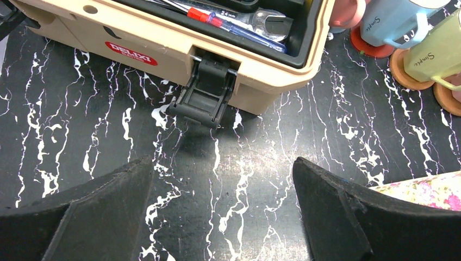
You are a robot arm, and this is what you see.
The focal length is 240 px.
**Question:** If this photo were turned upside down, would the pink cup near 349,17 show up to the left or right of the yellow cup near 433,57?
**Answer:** Right

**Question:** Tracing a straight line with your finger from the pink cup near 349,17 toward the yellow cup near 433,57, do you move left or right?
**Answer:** Right

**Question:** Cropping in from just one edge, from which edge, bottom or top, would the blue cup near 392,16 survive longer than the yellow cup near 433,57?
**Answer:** Bottom

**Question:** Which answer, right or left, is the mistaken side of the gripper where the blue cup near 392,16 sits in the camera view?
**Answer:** Left

